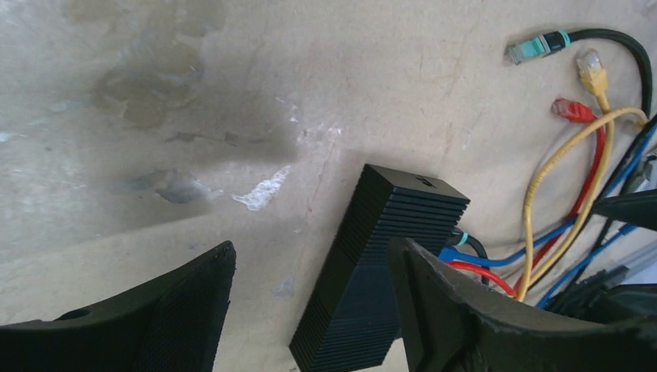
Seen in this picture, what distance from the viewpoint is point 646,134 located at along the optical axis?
332 mm

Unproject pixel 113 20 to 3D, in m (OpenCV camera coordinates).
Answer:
(-0.071, -0.054, 0.115)

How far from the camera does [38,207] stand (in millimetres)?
129

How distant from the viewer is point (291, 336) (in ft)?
0.770

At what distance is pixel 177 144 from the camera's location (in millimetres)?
142

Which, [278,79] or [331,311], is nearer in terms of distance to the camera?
[278,79]

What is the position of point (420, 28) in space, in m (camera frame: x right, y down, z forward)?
(0.046, -0.078, 0.172)

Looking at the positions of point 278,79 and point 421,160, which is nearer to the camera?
point 278,79

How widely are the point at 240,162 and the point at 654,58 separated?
0.374m

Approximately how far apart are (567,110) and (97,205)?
300 millimetres

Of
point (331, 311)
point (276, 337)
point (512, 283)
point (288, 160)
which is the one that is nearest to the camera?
point (288, 160)

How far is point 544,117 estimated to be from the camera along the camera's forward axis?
259 mm

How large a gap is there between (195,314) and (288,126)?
9.1cm

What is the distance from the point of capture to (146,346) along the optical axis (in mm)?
76

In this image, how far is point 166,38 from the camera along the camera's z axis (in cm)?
12.4

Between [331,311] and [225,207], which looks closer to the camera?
[225,207]

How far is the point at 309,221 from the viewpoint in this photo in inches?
7.69

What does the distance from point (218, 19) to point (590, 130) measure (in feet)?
0.929

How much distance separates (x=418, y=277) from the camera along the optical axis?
0.121 meters

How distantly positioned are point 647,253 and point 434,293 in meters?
0.764

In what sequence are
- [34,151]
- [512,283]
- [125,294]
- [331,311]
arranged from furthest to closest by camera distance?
[512,283]
[331,311]
[34,151]
[125,294]

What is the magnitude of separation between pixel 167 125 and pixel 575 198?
39.1cm

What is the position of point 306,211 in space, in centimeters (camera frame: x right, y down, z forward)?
(-1.2, 1.4, 19.1)
